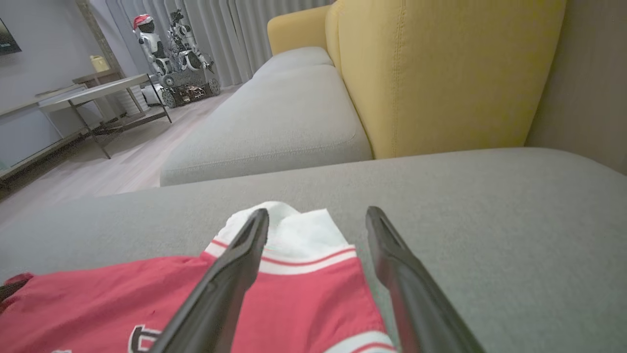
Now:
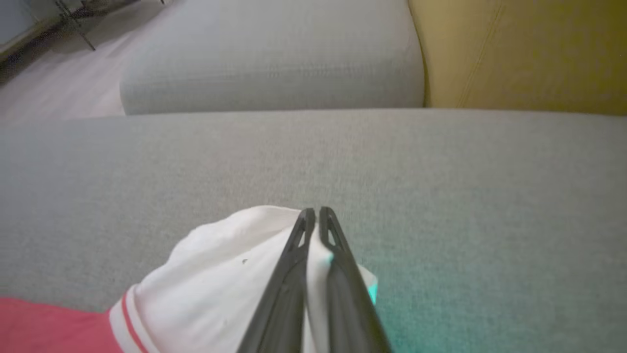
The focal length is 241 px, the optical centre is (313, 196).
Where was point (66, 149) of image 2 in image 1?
[140, 203]
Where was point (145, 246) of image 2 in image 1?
[214, 232]
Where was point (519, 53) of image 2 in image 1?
[414, 127]
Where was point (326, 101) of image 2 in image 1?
[308, 168]
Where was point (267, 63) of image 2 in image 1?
[268, 149]
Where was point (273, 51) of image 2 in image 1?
[271, 142]
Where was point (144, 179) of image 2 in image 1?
[204, 207]
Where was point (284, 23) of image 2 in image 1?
[277, 127]
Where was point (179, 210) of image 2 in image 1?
[230, 215]
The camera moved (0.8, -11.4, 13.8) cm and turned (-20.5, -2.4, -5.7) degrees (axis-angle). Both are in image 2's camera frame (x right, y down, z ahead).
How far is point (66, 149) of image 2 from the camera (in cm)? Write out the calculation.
In image 1: (140, 203)
Lens distortion: too large to triangulate
Depth by eye ≈ 27.9 cm
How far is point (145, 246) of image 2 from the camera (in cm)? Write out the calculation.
In image 1: (214, 232)
Lens distortion: small
With the camera's turn undone = (214, 232) rotated by (20.5, 2.4, 5.7) degrees = (225, 135)
Disparity in y = 135 - 246 = -111 px
Pixels from centre = 135 - 196 = -61 px
Depth = (focal length * move down - pixels from centre * move ahead) / disparity = (241 * (-11.4) - (-61) * 13.8) / (-111) = (-2747.4 - (-841.8)) / (-111) = -1905.6 / (-111) = 17.2 cm
